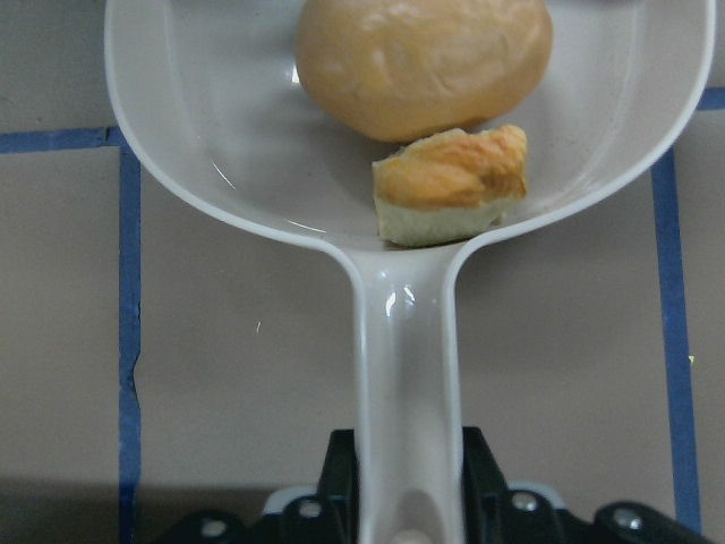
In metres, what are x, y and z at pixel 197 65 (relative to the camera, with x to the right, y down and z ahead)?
(-0.076, -0.094, 0.239)

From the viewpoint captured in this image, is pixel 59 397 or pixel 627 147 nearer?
pixel 627 147

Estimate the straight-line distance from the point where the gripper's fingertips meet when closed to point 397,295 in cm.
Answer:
5.1

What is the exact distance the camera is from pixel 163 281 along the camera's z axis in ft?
0.792

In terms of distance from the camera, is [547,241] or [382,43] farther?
[547,241]

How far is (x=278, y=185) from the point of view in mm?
238

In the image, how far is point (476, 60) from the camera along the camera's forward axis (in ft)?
0.619

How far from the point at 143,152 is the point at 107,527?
0.167m

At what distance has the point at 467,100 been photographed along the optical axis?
0.194m

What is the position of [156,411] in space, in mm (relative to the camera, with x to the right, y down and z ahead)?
(-93, 63, 237)

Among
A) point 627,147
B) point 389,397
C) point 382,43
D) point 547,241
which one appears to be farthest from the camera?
point 547,241

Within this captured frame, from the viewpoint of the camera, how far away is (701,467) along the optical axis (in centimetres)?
22.0

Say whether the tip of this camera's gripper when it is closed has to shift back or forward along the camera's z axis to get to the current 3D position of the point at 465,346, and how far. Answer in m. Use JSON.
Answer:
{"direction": "forward", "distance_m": 0.069}

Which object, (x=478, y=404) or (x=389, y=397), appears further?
(x=478, y=404)

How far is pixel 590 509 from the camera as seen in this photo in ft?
0.726

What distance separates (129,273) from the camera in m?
0.243

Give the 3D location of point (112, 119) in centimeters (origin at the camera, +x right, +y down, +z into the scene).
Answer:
(-12.0, -7.2, 25.0)

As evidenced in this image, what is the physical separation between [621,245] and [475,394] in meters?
0.091

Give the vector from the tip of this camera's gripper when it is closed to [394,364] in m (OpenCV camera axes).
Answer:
(-0.003, -0.029, 0.000)

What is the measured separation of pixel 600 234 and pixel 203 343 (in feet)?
0.600

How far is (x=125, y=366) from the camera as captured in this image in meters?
0.239

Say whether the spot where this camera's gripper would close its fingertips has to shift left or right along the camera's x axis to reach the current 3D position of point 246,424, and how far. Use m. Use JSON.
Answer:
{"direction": "left", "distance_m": 0.064}

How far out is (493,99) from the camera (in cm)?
19.7

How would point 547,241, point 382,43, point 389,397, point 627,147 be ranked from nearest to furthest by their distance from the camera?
point 389,397, point 382,43, point 627,147, point 547,241

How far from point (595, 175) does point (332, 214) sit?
0.113m

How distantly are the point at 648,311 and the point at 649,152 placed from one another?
0.249 ft

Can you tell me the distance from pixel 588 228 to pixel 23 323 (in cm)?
26.1
